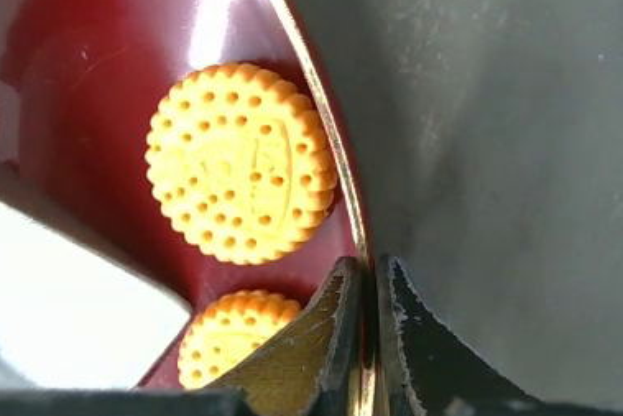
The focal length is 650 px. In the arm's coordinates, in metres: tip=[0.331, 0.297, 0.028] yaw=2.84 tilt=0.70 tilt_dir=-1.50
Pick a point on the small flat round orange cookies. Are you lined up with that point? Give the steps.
Small flat round orange cookies: pixel (242, 161)
Going straight down, the gripper lands at: (383, 256)
Gap right in the picture ≈ -0.027 m
Gap up in the picture ≈ 0.025 m
Picture right, in the arm's axes = (cos(yaw), sin(yaw)) = (cos(2.84), sin(2.84)) = (-0.955, 0.297)
Picture up, in the arm's axes = (-sin(yaw), cos(yaw)) = (-0.297, -0.955)
Move = gap right × picture right + gap up × picture up = -0.027 × (-0.955, 0.297) + 0.025 × (-0.297, -0.955) = (0.018, -0.032) m
Goal = tip + move = (0.331, 0.297) + (0.018, -0.032) = (0.349, 0.265) m
Length of the move = √(0.018² + (-0.032)²) = 0.037 m
Lined up (within 0.02 m)? 0.037 ≥ 0.02, so no
